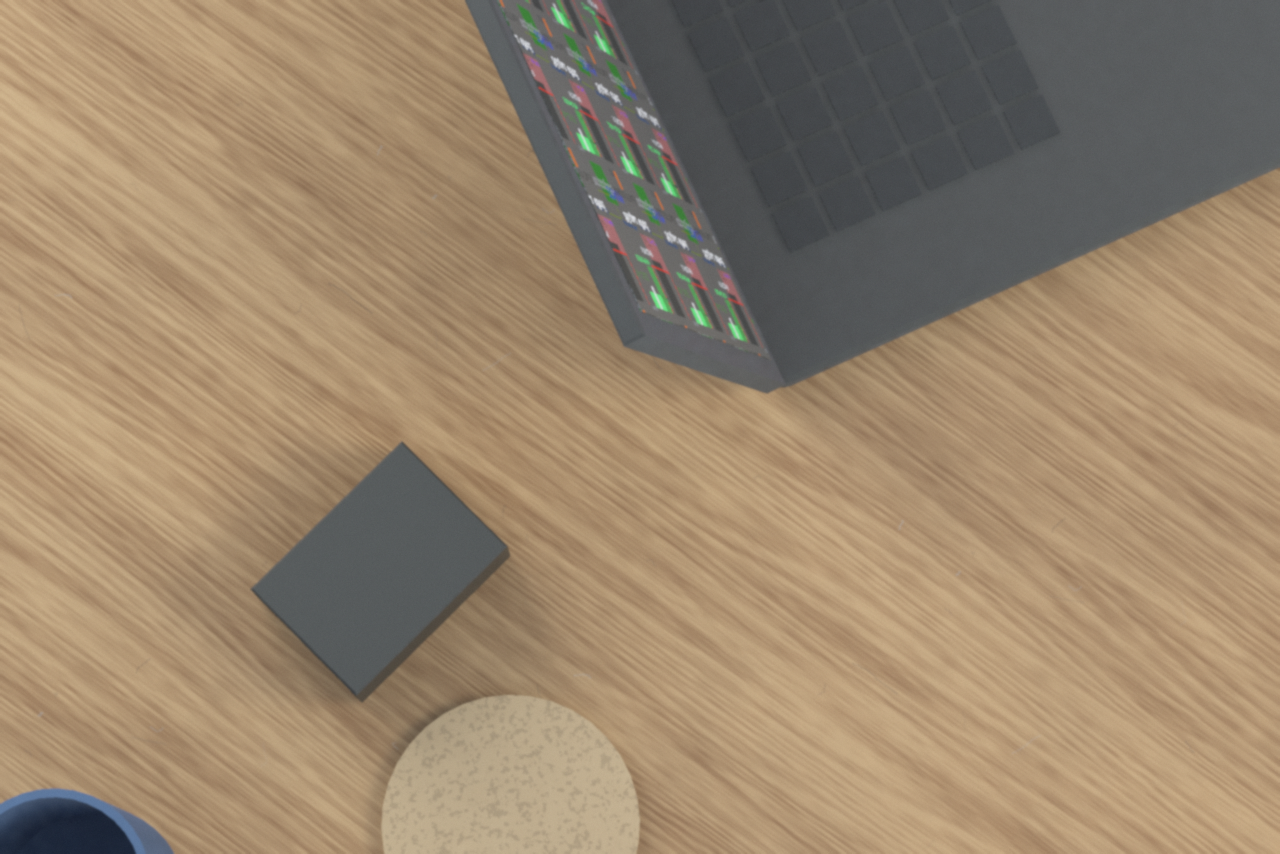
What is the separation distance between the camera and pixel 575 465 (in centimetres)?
134.5

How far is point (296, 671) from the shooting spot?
1332 mm

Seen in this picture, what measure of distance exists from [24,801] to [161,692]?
4.16 inches

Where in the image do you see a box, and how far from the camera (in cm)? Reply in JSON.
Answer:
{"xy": [381, 571], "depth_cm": 131.0}

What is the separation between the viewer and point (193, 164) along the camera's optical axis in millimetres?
1365

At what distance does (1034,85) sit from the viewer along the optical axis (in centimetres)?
135.5

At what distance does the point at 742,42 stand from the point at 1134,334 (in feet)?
0.600

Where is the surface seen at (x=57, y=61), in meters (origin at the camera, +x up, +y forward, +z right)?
(0.139, 1.373, -0.221)

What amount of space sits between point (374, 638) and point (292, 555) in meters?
0.043

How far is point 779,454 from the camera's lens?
1345 mm

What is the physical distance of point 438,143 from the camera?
1.366m

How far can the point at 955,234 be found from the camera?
1.347m

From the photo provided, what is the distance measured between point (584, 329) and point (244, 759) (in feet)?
0.666

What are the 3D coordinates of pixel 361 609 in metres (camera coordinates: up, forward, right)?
(-0.066, 1.308, -0.101)

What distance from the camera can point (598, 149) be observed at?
1.200 m
